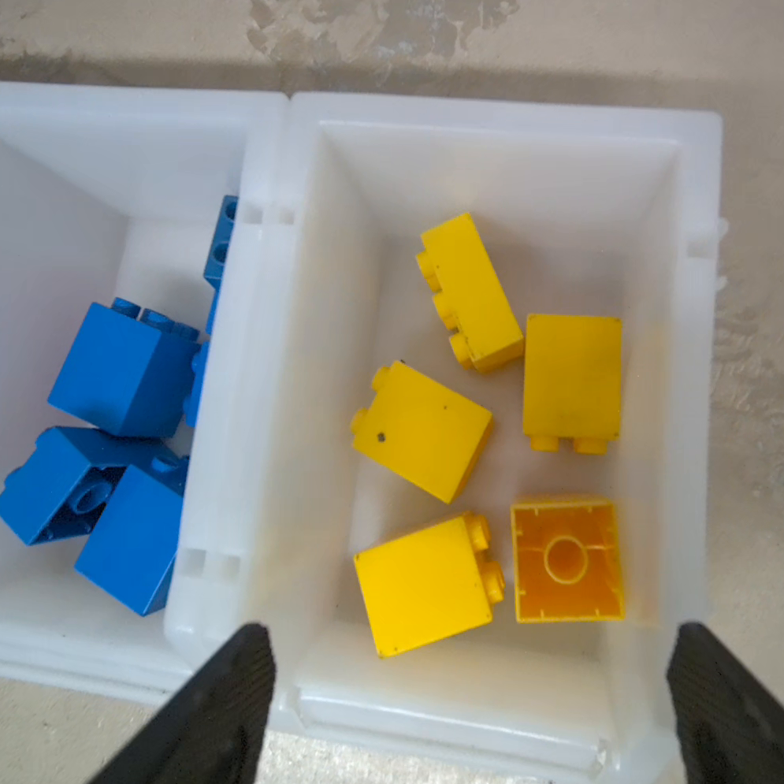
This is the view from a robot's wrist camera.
If the small blue lego at (126, 373) were stacked directly on top of the yellow brick at (457, 269), which way would the small blue lego at (126, 373) have to shift sideways in the image: right or left?
right
If the yellow brick at (457, 269) shifted slightly left in the frame, would the horizontal distance between the yellow brick at (457, 269) and the blue brick at (57, 492) shrink?
yes
